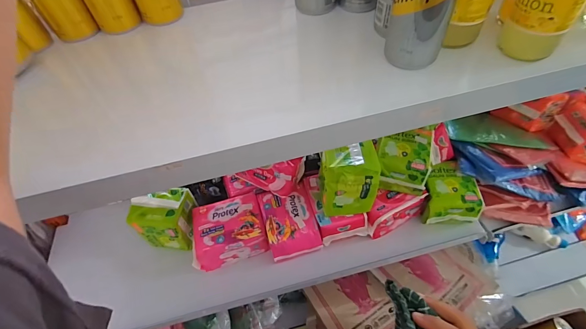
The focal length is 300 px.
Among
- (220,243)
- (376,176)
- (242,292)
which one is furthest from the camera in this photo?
(242,292)

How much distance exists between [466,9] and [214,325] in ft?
2.45

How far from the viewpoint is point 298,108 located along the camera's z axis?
0.53 metres

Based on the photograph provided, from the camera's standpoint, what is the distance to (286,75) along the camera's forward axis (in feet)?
1.69

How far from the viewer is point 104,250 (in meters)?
0.70

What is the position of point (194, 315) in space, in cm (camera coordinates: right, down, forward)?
(-25.1, 38.5, 77.5)

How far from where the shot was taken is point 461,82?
40.0 cm

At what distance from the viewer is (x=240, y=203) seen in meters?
0.58

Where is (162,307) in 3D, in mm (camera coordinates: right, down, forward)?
(-319, 352, 746)

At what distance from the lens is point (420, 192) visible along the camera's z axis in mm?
545

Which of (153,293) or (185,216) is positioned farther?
(153,293)

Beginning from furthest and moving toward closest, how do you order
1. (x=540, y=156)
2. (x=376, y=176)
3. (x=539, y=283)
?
1. (x=539, y=283)
2. (x=540, y=156)
3. (x=376, y=176)

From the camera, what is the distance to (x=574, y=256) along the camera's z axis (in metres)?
1.27

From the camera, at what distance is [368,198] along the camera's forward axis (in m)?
0.53

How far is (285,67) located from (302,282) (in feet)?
1.94

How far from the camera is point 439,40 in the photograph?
283 millimetres

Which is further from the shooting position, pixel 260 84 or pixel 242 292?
pixel 242 292

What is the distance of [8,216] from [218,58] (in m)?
0.38

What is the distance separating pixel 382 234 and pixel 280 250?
0.687ft

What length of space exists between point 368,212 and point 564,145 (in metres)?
0.47

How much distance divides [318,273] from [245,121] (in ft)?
1.68

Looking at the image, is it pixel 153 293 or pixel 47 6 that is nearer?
pixel 47 6

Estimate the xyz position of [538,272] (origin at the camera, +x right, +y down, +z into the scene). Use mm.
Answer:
(1135, 502, 1406)
